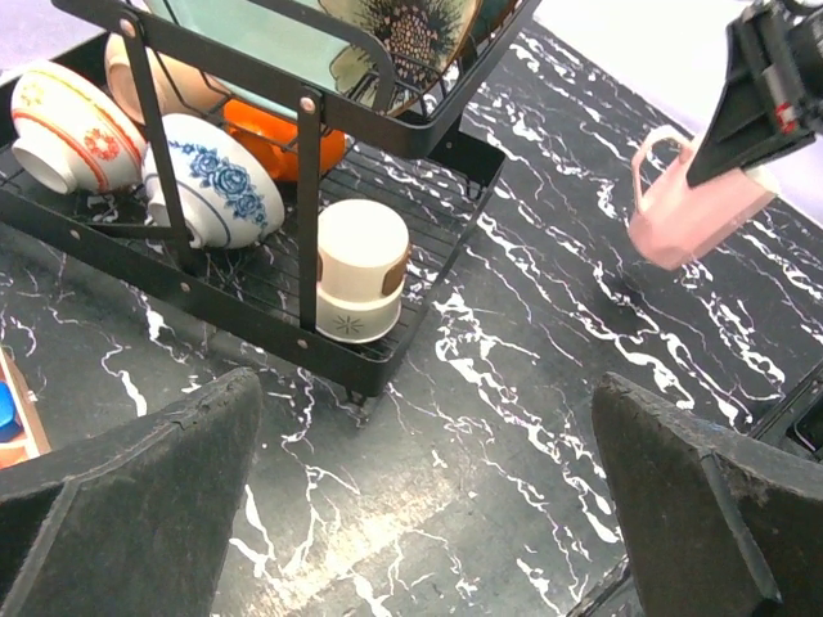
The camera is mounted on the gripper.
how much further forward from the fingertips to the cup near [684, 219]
28.2 cm more.
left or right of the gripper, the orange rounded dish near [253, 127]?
Confirmed: left.
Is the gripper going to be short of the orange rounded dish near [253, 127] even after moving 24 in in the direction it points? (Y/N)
N
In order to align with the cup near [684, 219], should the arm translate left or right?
Should be right.
